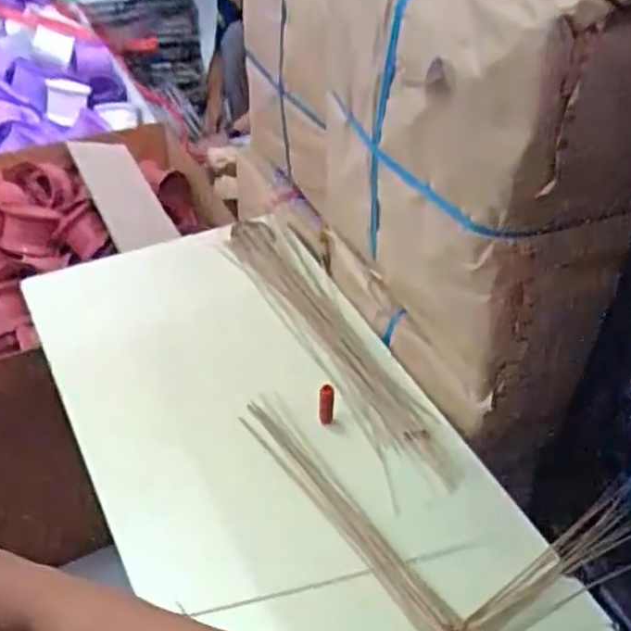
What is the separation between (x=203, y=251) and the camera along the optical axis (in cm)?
107.3

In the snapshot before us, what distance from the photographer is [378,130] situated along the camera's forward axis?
761 mm

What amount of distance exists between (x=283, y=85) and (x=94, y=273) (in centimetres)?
40.3

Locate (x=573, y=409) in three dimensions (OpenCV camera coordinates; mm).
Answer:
(323, 117, 859)

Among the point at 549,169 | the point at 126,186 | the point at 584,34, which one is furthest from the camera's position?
the point at 126,186

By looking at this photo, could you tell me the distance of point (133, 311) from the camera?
104.6 centimetres

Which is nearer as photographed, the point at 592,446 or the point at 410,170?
the point at 410,170

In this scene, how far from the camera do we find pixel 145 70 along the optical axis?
8.492ft

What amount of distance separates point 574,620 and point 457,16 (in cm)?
57.1

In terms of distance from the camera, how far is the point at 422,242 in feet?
2.42

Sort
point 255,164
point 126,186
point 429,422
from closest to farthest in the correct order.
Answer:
point 429,422 → point 255,164 → point 126,186

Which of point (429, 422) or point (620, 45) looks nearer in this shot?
point (620, 45)

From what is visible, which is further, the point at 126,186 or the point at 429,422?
the point at 126,186

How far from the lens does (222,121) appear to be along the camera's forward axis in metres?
2.41

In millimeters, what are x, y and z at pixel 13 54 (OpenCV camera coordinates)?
(-843, -727, 2095)

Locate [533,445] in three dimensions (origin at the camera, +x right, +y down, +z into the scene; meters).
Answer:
(0.289, 0.172, 0.908)

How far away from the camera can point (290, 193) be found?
1239 mm

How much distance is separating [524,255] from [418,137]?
0.16m

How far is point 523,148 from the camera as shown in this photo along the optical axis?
60.0 cm

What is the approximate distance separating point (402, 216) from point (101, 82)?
1441 mm

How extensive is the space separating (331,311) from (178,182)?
694 millimetres

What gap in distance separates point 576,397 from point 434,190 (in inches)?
13.11

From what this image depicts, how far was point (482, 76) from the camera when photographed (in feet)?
1.92
